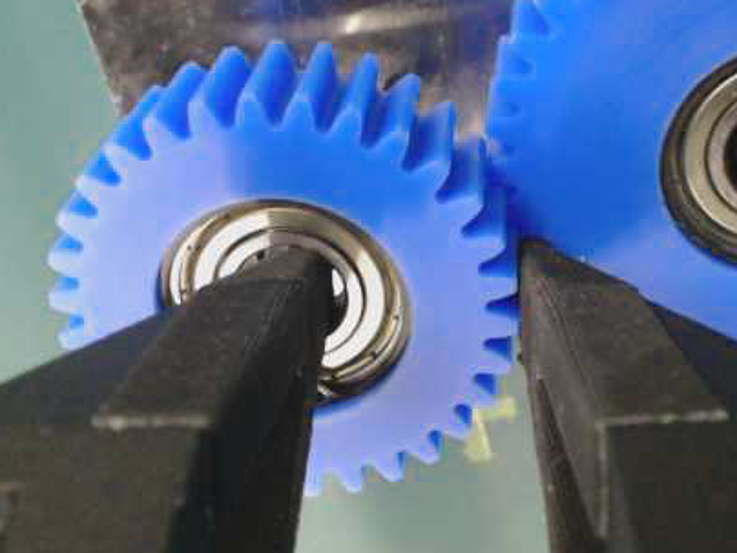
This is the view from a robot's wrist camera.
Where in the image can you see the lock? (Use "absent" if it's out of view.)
absent
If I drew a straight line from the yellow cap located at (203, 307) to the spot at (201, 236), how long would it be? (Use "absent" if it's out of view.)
absent
Locate a small gear with one point. (Use "absent" if it's out of view.)
(415, 192)
